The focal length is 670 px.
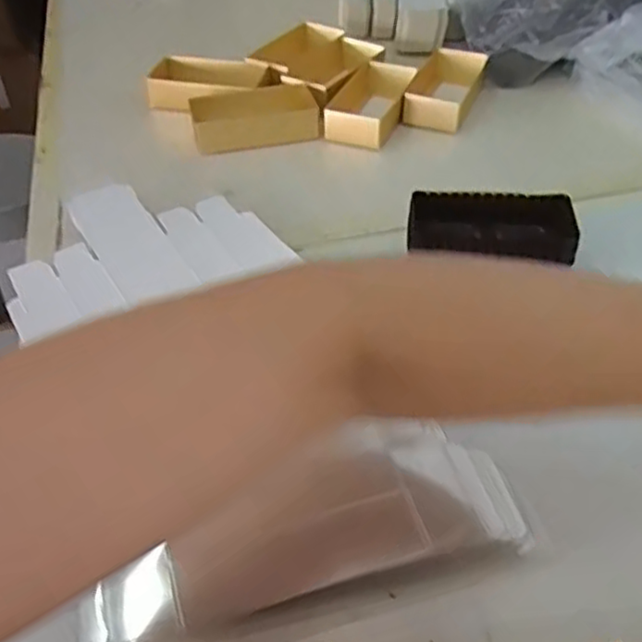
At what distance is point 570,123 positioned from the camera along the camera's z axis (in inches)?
25.79

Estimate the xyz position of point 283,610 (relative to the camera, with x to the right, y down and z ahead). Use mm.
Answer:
(-18, 137, 318)

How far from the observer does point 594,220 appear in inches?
21.39

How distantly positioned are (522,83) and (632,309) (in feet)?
1.669

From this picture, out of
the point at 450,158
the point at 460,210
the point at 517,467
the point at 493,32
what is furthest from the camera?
the point at 493,32

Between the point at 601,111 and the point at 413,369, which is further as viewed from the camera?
the point at 601,111

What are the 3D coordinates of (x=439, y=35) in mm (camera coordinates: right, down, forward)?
(132, -317, 747)

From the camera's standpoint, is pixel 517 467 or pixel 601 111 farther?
pixel 601 111

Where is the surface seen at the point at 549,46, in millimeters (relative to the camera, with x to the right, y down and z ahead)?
(221, -265, 649)

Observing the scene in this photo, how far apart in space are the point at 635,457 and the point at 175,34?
0.860 m

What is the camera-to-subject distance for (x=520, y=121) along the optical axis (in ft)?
2.149

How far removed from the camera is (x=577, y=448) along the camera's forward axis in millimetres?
372

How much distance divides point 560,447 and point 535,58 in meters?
0.439

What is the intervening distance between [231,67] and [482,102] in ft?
0.850

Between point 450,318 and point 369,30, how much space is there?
652mm

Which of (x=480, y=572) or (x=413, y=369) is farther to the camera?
(x=480, y=572)

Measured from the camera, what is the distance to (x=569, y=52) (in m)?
0.666

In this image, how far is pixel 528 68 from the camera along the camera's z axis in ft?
2.250

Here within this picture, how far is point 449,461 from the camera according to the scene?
0.353m

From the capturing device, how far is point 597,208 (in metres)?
0.556

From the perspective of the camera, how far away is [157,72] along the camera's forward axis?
0.684 m

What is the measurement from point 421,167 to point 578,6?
224 millimetres

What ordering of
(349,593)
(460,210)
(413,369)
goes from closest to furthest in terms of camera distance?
(413,369), (349,593), (460,210)
